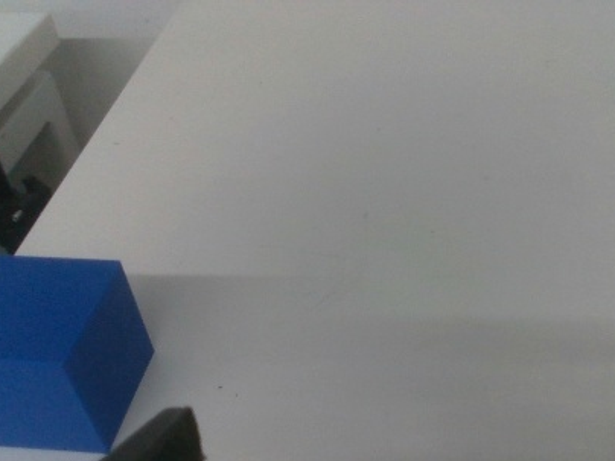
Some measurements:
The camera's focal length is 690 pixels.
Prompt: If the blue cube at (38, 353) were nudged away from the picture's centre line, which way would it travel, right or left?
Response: Left.

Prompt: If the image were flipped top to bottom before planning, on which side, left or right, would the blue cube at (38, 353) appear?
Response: Left.

